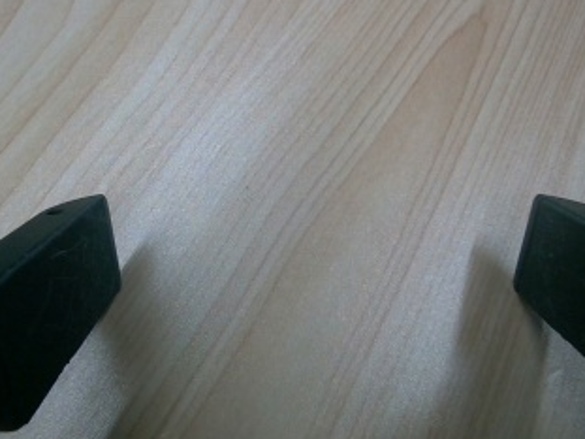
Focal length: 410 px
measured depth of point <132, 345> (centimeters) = 9.1
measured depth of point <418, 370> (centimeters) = 8.9
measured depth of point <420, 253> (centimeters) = 9.9
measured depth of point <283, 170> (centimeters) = 10.7
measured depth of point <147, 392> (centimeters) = 8.7
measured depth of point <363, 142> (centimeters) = 11.1
